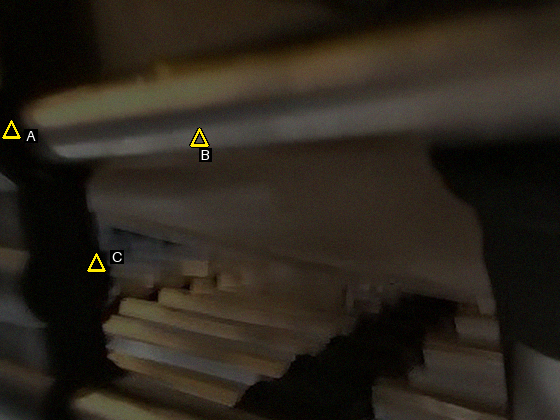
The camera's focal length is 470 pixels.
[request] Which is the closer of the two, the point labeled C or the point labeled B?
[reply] point labeled B
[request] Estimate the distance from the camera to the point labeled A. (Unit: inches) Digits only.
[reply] 3
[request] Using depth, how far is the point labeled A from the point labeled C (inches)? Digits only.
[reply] 1
